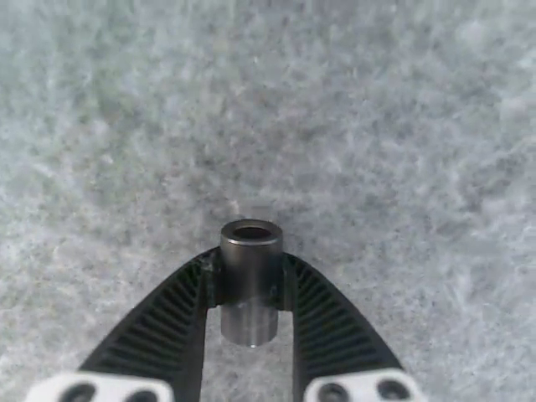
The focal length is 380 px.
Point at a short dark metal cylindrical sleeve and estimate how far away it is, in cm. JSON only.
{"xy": [252, 242], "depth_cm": 10.7}
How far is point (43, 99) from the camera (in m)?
0.118
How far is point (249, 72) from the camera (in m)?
0.114
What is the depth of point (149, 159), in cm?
12.1
